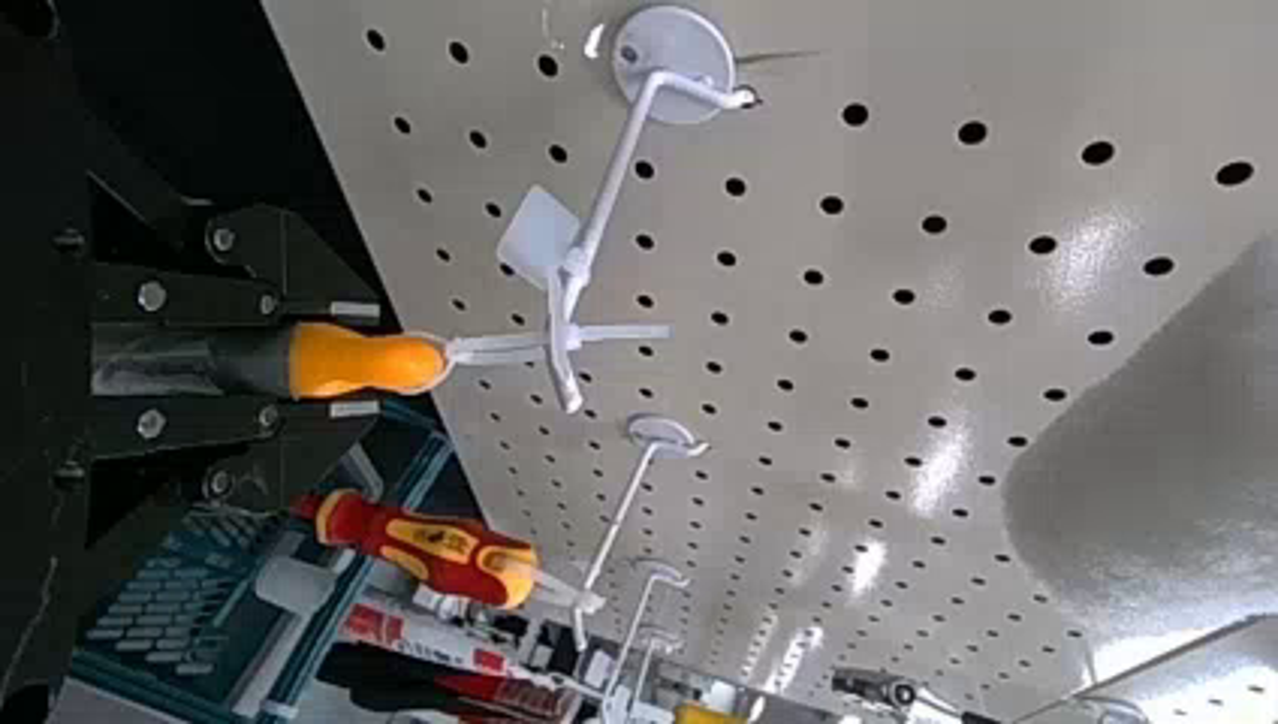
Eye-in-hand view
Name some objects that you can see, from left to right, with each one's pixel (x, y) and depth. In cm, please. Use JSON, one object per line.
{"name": "red and yellow screwdriver", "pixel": [453, 556], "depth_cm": 26.5}
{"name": "white metal pegboard hook", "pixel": [655, 571], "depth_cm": 43.9}
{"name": "white metal pegboard hook", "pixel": [655, 638], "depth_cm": 56.2}
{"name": "white metal pegboard hook", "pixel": [658, 438], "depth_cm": 31.1}
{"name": "white metal pegboard hook", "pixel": [670, 64], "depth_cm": 17.0}

